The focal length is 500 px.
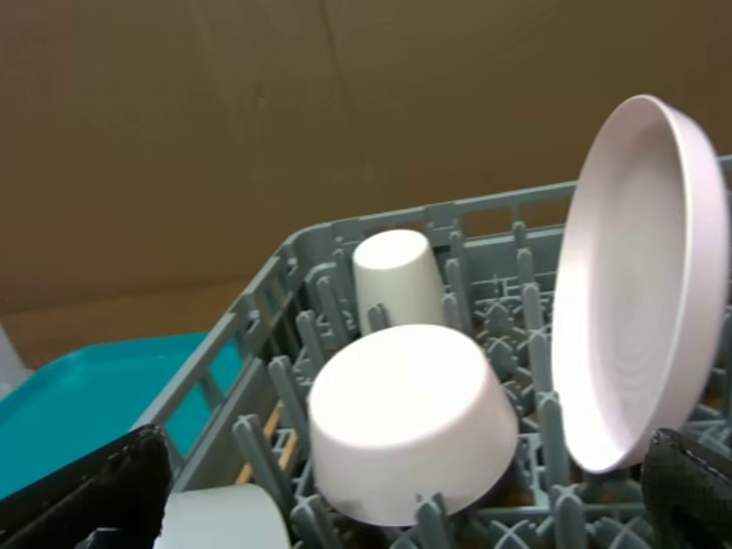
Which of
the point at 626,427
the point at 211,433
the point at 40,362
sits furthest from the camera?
the point at 40,362

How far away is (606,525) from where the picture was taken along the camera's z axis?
0.223m

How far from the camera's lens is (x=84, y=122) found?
2.136 ft

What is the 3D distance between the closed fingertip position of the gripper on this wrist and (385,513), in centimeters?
16.1

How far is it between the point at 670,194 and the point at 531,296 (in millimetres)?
106

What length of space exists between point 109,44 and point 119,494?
648 mm

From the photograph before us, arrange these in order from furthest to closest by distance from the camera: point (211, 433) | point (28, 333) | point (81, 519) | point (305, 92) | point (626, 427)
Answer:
point (28, 333) → point (305, 92) → point (211, 433) → point (626, 427) → point (81, 519)

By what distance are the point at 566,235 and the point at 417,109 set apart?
287 millimetres

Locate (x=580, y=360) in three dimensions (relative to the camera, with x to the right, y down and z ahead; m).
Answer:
(0.136, 0.054, 0.302)

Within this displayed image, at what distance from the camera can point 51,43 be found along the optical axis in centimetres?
61.1

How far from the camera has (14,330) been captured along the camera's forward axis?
30.30 inches

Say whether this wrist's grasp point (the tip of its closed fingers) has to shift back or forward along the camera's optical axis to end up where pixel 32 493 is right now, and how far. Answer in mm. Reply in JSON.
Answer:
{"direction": "back", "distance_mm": 24}

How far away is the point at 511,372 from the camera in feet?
1.170

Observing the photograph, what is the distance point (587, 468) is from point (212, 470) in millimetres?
215

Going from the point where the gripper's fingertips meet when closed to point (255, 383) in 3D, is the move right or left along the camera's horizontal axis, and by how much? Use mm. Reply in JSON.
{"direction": "left", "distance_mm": 87}

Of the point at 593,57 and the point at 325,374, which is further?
the point at 593,57

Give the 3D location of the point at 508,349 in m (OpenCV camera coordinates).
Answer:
(0.106, 0.056, 0.359)

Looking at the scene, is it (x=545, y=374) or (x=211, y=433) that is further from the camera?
(x=211, y=433)

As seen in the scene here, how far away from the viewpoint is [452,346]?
0.887 ft

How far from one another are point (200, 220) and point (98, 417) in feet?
0.949

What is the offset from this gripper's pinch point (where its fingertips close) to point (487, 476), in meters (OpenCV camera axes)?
(0.053, 0.065, 0.144)

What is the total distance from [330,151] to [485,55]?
20.6 centimetres

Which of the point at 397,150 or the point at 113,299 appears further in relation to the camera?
the point at 113,299

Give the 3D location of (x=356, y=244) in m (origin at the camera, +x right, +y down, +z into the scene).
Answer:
(-0.008, -0.029, 0.491)

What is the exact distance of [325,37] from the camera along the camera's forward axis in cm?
53.6

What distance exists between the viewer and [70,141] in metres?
0.669

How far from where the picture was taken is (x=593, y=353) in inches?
11.70
